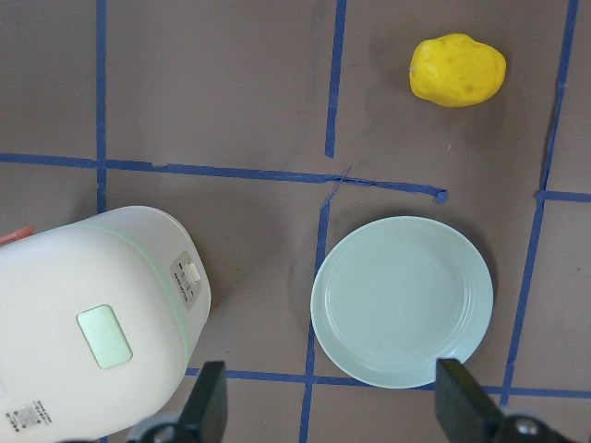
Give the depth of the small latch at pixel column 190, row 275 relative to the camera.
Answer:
394 millimeters
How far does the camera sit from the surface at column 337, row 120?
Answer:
449 millimeters
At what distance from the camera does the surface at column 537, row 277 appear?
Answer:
481 millimeters
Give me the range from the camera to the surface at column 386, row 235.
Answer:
458 millimeters
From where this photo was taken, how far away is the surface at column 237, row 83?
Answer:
442 millimeters
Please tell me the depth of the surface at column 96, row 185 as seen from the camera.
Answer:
462 millimeters
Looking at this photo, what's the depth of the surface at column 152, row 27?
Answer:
432 millimeters
